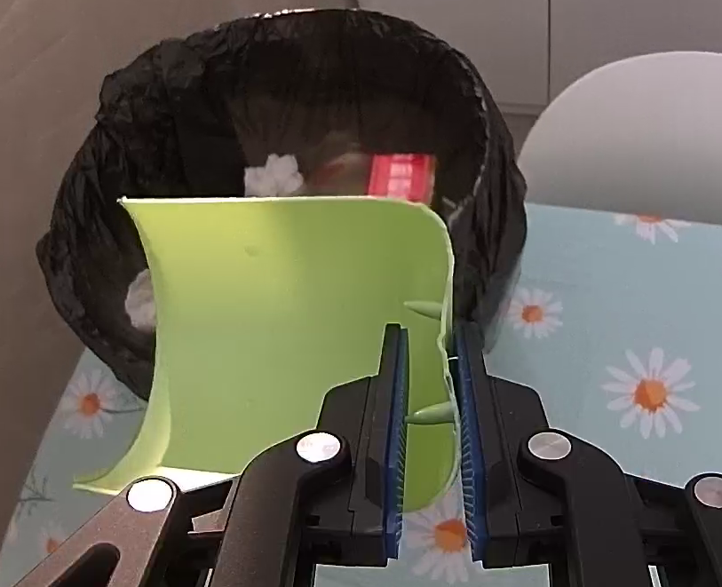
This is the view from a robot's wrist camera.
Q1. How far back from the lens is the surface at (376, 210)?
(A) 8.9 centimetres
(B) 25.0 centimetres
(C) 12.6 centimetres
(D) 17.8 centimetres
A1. C

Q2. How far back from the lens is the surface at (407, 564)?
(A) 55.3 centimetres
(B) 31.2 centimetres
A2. B

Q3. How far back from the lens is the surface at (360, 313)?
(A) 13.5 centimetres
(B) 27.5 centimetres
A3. A

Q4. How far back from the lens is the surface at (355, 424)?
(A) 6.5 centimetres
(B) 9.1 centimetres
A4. B

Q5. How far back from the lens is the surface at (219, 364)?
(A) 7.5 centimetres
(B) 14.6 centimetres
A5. B

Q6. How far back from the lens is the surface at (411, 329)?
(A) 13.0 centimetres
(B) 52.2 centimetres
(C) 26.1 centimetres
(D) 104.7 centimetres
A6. A

